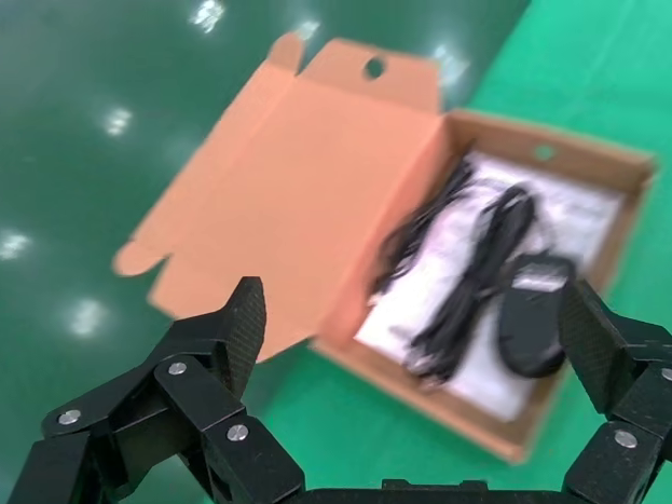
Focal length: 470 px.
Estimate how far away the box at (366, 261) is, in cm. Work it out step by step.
Physical span ~ 26.1 cm
Edge pixels: (326, 355), (438, 94)
Span in pixels = sqrt((438 - 326)**2 + (355 - 94)**2) = 284 px
Distance from the camera = focal length * physical span / span in pixels = 470 * 26.1 / 284 = 43.2 cm
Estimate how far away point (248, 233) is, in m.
0.437
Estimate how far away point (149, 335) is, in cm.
46.3
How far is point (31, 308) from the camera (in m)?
0.535
